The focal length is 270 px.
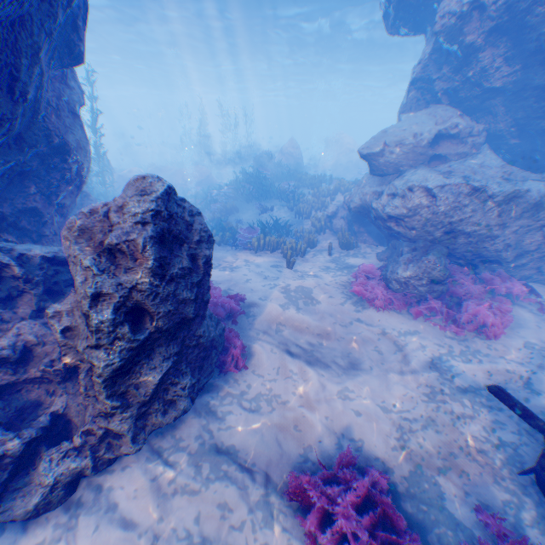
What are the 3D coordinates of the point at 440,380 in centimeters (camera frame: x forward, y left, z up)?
(620, -383, -245)

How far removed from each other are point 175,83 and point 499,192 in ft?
176

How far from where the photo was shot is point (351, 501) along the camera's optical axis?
150 inches

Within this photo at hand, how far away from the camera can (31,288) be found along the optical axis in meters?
4.52

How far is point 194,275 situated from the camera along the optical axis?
4348mm

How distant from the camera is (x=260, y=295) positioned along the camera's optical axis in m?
8.23

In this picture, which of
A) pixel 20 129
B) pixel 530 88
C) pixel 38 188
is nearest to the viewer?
pixel 20 129

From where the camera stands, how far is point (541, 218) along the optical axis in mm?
7910

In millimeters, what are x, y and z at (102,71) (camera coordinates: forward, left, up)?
(39469, 24606, 29170)

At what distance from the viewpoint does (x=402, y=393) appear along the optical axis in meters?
5.88

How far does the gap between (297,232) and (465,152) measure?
274 inches

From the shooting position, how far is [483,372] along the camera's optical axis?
6.41 m

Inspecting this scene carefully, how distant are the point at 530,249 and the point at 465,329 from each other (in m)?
3.67

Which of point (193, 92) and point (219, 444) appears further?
point (193, 92)

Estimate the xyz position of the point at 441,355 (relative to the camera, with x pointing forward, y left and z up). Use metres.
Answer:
(6.80, -4.22, -2.07)

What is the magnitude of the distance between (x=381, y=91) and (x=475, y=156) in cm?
4602

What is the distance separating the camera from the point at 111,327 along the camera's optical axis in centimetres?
336

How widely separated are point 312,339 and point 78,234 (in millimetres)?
5385

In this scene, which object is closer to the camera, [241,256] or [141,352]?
[141,352]

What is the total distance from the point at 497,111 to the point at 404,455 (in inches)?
441

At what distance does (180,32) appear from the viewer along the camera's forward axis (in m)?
24.2

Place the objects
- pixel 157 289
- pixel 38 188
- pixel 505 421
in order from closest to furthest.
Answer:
1. pixel 157 289
2. pixel 505 421
3. pixel 38 188

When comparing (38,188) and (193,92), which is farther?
(193,92)
